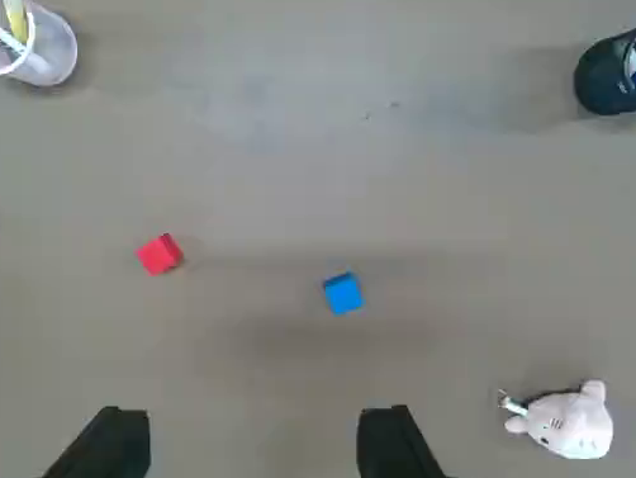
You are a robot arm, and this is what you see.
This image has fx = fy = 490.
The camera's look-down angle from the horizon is 81°.
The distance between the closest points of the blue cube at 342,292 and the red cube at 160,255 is 169 mm.
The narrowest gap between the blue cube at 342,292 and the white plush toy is 211 mm.
